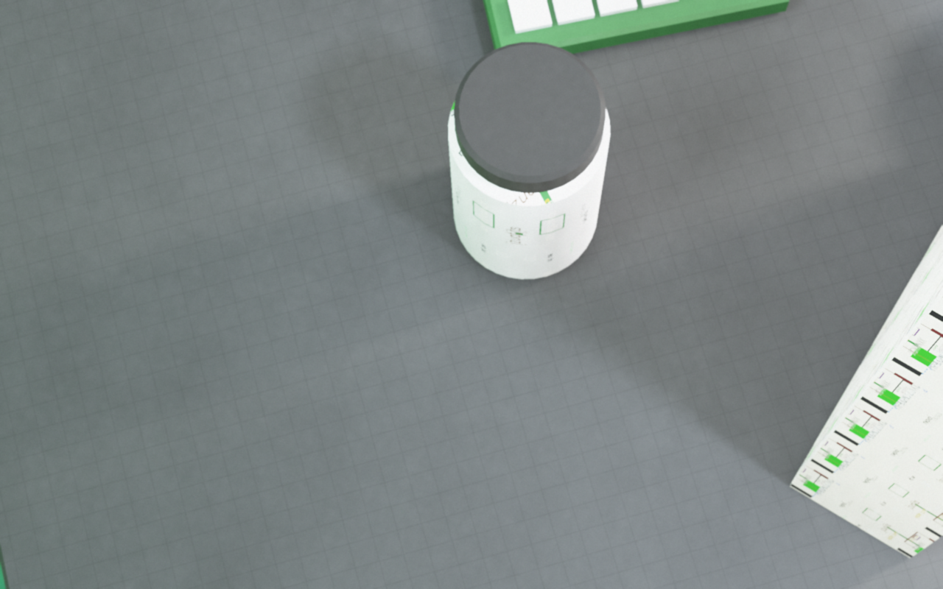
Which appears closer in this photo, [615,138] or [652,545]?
[652,545]

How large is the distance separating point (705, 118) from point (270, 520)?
10.04 inches

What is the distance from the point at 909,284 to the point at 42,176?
0.373 m

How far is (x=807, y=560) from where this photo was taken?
744 millimetres

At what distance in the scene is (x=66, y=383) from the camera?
77.0cm

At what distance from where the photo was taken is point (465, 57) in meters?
0.810

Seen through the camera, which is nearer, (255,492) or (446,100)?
(255,492)

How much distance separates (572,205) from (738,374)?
0.120 metres

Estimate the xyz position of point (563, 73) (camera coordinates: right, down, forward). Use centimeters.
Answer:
(3.4, -8.2, 67.9)

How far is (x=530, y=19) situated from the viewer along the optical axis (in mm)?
796

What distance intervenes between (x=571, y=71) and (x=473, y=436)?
0.167 m

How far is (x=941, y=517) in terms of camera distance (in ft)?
2.200

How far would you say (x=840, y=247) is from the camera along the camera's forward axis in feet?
2.566

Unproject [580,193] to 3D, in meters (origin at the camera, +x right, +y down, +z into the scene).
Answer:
(0.041, -0.038, 0.693)

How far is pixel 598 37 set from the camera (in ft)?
2.619

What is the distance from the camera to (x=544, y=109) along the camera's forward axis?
67.5 centimetres

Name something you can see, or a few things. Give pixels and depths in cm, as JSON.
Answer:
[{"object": "jar", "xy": [527, 158], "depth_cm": 67.0}]
